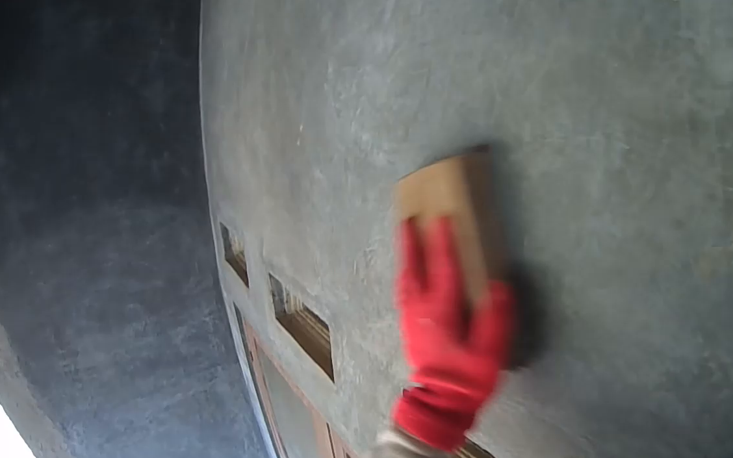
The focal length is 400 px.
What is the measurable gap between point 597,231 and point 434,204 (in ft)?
0.420

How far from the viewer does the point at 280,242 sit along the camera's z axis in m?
0.786

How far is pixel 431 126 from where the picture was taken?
0.363 m

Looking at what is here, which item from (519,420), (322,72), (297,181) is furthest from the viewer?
(297,181)

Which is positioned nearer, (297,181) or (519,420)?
(519,420)

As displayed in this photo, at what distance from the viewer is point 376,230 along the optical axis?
47.6 cm

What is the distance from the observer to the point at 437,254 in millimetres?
299

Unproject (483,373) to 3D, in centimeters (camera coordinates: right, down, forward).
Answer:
(8.5, 10.6, 27.1)

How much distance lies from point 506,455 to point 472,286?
0.207 meters

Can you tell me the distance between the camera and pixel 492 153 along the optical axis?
0.303 m

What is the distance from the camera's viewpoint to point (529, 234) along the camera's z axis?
287 mm

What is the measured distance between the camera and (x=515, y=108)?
0.278 m

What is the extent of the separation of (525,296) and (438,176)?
0.390 ft

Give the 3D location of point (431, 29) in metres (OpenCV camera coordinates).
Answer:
(0.053, -0.187, 0.336)

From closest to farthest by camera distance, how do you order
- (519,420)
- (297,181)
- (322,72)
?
(519,420)
(322,72)
(297,181)

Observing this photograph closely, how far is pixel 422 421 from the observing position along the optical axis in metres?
0.278

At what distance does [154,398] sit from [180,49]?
1353 mm

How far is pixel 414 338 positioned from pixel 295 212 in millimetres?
418

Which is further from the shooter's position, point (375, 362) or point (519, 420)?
point (375, 362)

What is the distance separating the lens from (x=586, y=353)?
256 millimetres

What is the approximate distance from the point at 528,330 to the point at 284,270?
0.570 metres

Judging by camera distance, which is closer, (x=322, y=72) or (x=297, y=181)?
(x=322, y=72)

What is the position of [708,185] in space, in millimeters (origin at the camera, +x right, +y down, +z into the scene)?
(191, -32, 165)
